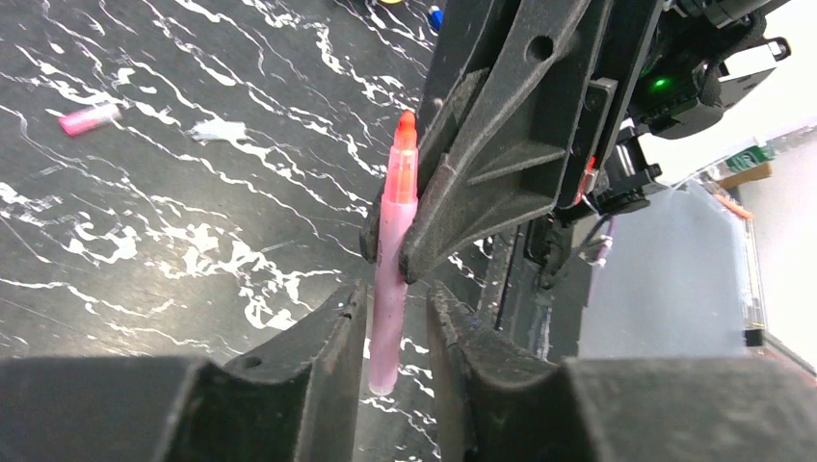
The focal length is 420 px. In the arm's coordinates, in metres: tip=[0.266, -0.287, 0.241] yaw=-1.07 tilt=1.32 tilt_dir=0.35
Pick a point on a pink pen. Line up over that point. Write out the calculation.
Pink pen: pixel (398, 192)
Going straight down, the gripper lands at: (394, 284)
Gap right in the image ~ -0.018 m
Gap up in the image ~ 0.015 m
Image right, in the arm's axes = (cos(yaw), sin(yaw)) = (cos(-1.07), sin(-1.07)) = (0.480, -0.877)
Image up, in the arm's axes = (-sin(yaw), cos(yaw)) = (0.877, 0.480)
Move = gap right * image right + gap up * image up = -0.018 * (0.480, -0.877) + 0.015 * (0.877, 0.480) = (0.005, 0.023) m
Goal = tip + move = (0.266, -0.287) + (0.005, 0.023) = (0.271, -0.264) m
Length of the move = sqrt(0.005**2 + 0.023**2) = 0.024 m
Lined up to begin with (within 0.02 m)? 0.024 >= 0.02, so no
